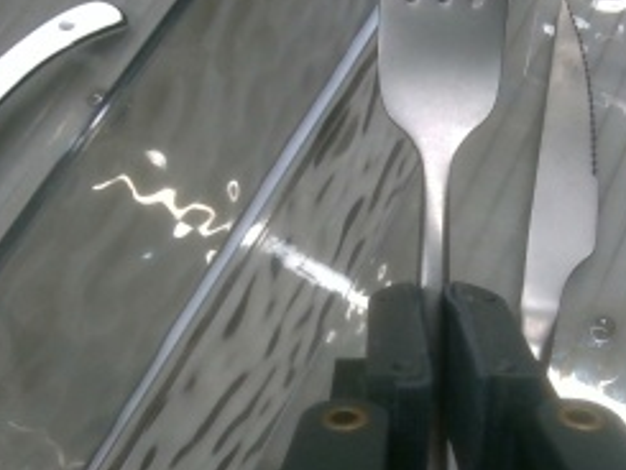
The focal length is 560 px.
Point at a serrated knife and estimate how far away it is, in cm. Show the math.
Position in the image: (555, 177)
Edges: (537, 178), (595, 184)
Apparent size = sqrt((595 - 537)**2 + (184 - 178)**2) = 58 px
Physical size ~ 1.9 cm
Distance = focal length * physical size / apparent size = 560 * 1.9 / 58 = 18.3 cm
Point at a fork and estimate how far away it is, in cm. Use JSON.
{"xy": [438, 72], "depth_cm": 9.2}
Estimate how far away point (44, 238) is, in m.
0.113
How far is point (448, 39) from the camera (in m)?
0.090
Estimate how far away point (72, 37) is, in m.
0.200
